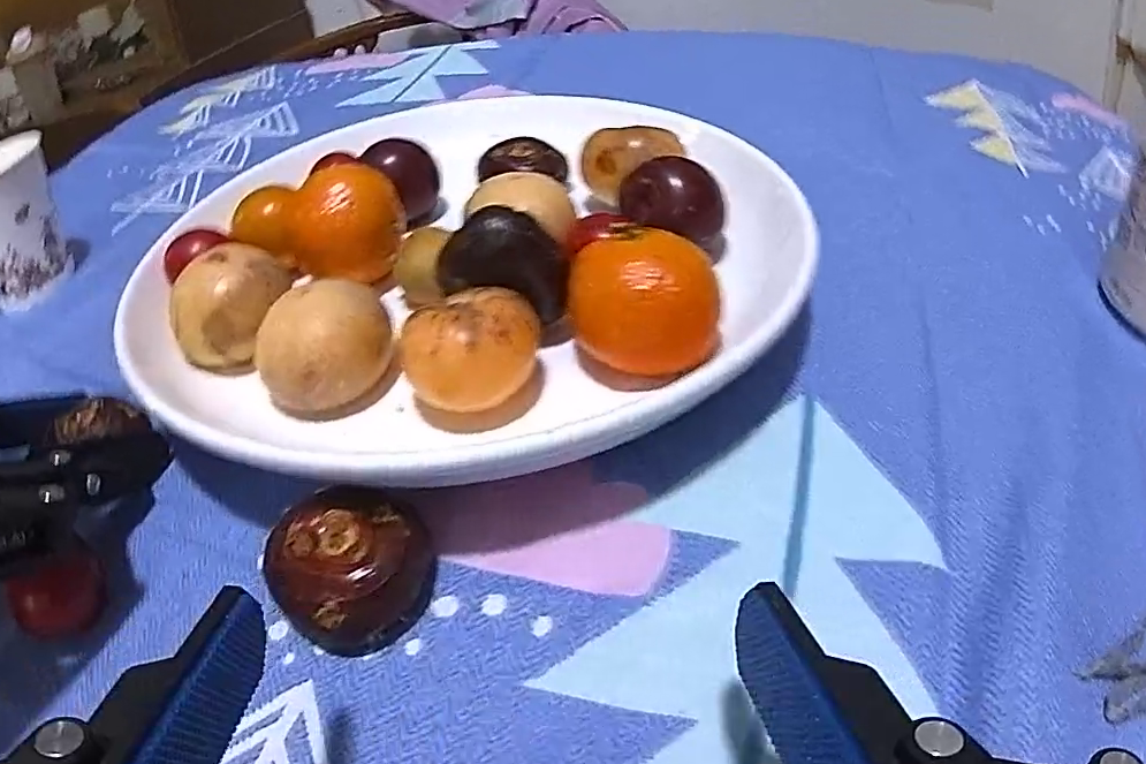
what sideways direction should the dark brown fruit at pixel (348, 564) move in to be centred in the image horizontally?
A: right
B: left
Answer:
A
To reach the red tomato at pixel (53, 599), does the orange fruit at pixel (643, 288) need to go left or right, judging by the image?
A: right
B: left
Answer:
B
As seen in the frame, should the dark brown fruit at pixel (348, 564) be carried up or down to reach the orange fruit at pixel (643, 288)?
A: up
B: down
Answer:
A
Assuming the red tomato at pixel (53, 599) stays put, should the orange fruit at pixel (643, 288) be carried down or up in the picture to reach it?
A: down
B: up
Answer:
A
